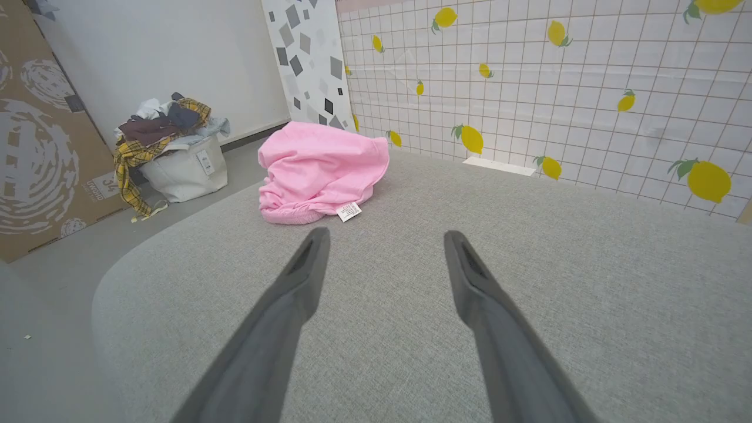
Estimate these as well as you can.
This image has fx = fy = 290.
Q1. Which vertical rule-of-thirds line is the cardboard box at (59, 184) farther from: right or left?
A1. Right

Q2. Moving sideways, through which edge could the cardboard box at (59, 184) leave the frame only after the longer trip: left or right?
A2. Right

